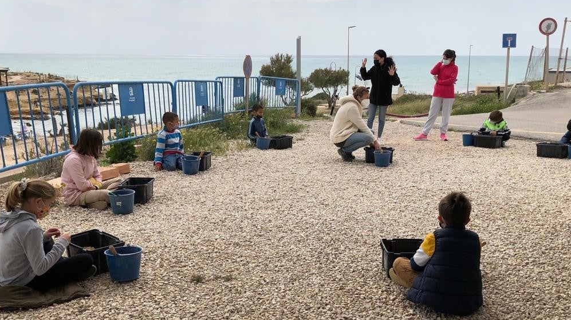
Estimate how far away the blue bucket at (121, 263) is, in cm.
388.3
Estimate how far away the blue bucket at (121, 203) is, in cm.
568.0
